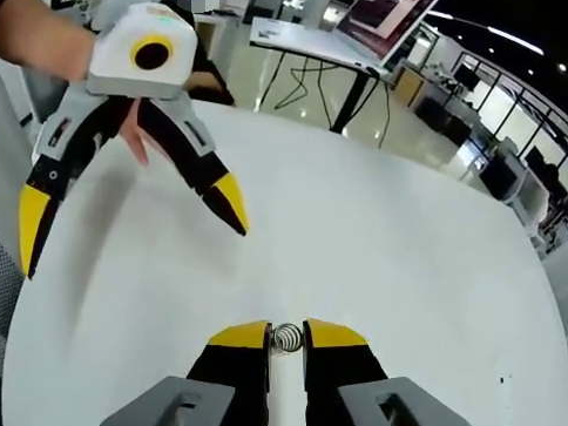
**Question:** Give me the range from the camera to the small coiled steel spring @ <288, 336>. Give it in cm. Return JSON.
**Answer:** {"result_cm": 11.6}

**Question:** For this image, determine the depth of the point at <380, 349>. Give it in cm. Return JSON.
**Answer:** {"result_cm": 20.2}

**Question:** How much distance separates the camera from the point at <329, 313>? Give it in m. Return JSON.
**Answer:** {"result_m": 0.216}

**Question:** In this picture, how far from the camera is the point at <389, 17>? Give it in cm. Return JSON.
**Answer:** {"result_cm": 38.4}

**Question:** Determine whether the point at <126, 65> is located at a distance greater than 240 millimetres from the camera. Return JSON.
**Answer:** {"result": false}

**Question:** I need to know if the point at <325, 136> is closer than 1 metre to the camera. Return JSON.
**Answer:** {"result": true}

